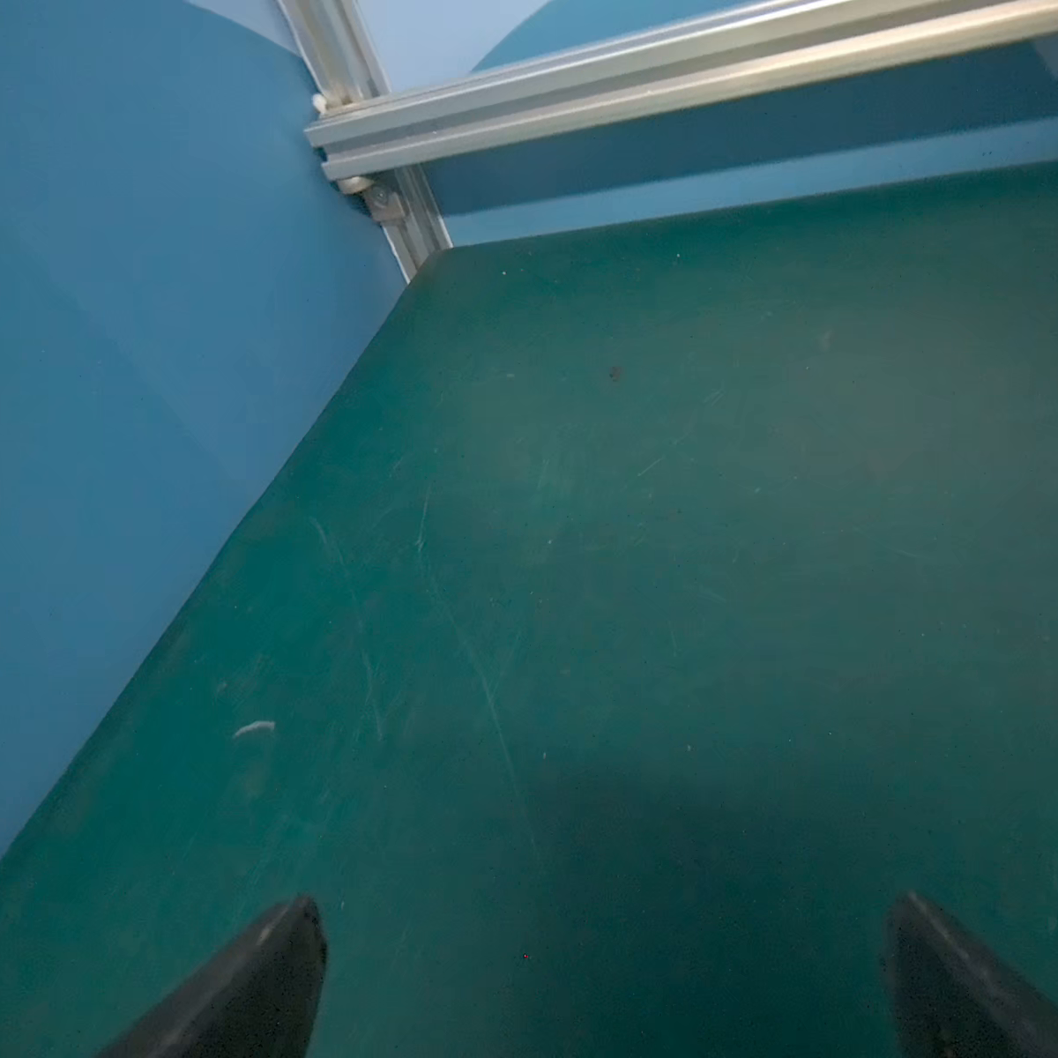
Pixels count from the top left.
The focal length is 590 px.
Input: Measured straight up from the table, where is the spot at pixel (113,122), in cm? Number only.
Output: 13.7
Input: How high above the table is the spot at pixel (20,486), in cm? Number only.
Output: 6.3
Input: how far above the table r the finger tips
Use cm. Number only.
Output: 7.2
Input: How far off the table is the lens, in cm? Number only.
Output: 17.5
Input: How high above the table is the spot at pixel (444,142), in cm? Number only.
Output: 6.9
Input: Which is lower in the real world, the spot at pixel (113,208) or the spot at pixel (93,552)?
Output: spot at pixel (93,552)
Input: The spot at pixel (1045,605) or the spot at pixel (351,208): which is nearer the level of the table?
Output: spot at pixel (1045,605)
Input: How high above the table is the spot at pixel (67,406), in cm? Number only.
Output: 7.1
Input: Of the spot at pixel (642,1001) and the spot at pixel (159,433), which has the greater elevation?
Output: spot at pixel (159,433)
